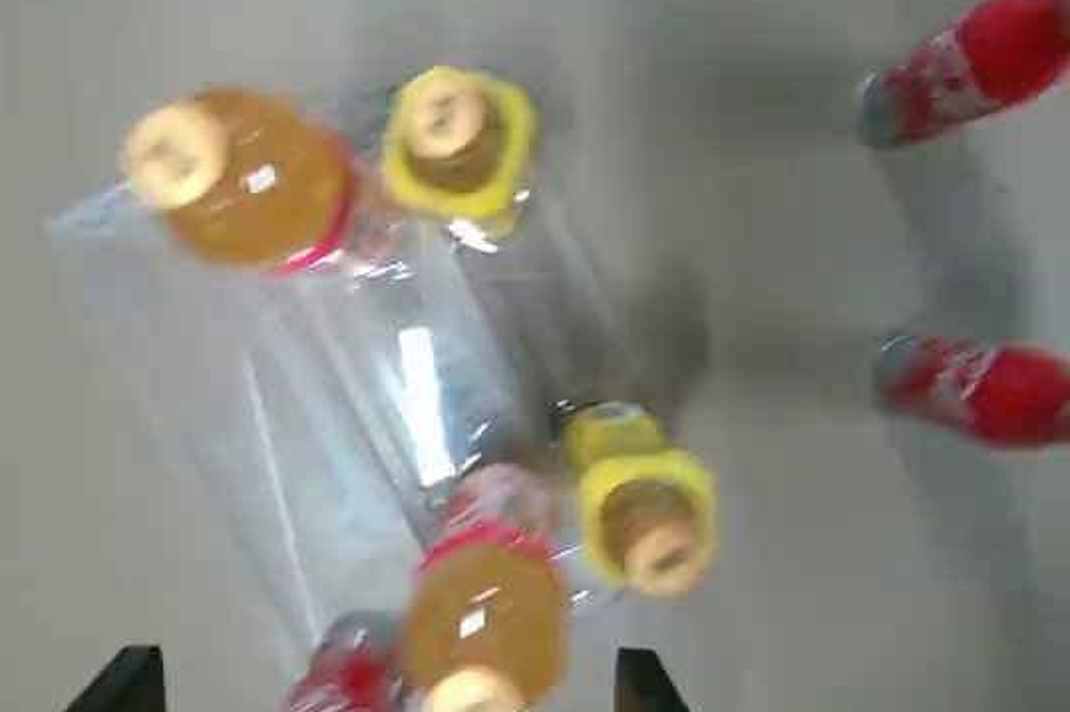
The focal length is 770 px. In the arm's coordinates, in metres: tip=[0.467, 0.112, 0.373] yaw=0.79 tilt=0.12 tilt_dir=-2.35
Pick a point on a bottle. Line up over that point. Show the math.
Bottle: pixel (1001, 56)
Going straight down, the gripper lands at: (500, 415)
Error right in the image ≈ 0.235 m
Error up in the image ≈ 0.185 m
Image right, in the arm's axes = (cos(yaw), sin(yaw)) = (cos(0.79), sin(0.79)) = (0.704, 0.710)
Image up, in the arm's axes = (-sin(yaw), cos(yaw)) = (-0.710, 0.704)
Move = error right * image right + error up * image up = 0.235 * (0.704, 0.710) + 0.185 * (-0.710, 0.704) = (0.034, 0.297) m
New position = tip + move = (0.467, 0.112) + (0.034, 0.297) = (0.501, 0.409) m
Length of the move = sqrt(0.034^2 + 0.297^2) = 0.299 m
Lined up before the move (within 0.02 m)? 0.299 >= 0.02, so no
